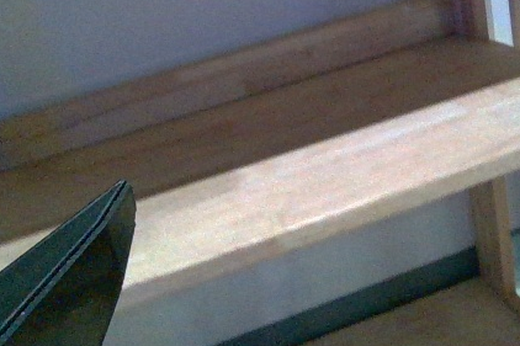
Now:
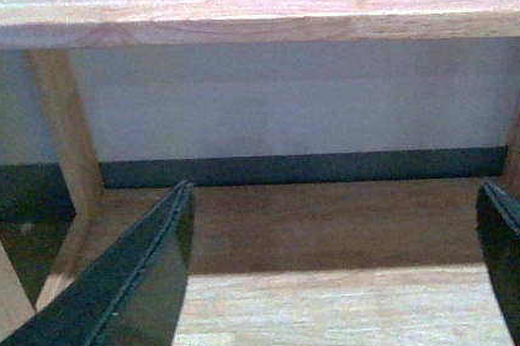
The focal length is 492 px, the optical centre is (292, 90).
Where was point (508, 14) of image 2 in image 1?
[404, 192]
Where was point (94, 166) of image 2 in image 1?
out of view
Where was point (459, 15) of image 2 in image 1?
[364, 206]
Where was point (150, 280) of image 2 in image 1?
on the gripper
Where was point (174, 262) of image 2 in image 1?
on the gripper
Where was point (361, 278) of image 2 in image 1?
out of view
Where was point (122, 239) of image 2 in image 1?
on the gripper
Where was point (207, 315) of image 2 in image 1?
out of view
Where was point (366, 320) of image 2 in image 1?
out of view
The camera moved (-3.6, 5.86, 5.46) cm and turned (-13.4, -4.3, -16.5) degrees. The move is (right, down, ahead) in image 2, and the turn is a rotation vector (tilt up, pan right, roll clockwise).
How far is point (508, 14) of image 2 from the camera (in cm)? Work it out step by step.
In image 1: (404, 192)
Lens distortion: small
Without the rotation = (404, 192) rotated by (13.4, 4.3, 16.5) degrees = (422, 110)
Shift in y = 110 - 14 = 96 px
Pixels from centre = 110 - 90 = 20 px
Depth = (focal length * move down - pixels from centre * move ahead) / shift = (492 * 5.86 - 20 * 5.46) / 96 = (2883.12 - 109.2) / 96 = 2773.92 / 96 = 28.9 cm
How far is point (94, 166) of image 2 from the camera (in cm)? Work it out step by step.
In image 1: out of view, so can't triangulate
Estimated depth ~ 71.6 cm
